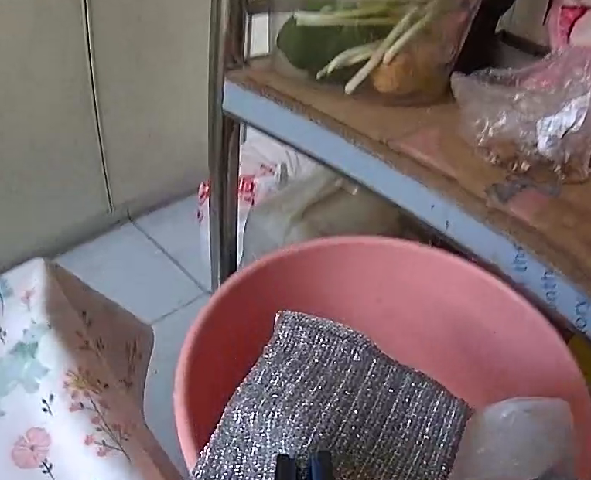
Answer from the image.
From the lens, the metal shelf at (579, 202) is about 32.8 centimetres away.
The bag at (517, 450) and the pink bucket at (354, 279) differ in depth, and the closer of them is the bag.
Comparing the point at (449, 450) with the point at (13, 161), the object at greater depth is the point at (13, 161).
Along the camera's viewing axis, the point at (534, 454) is 14.9 centimetres out.
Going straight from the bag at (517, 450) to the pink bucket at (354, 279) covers 17.1 centimetres.
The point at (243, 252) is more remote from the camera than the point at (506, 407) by 42.3 centimetres.
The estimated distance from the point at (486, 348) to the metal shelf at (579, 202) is 14.4 centimetres.
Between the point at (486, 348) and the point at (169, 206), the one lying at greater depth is the point at (169, 206).
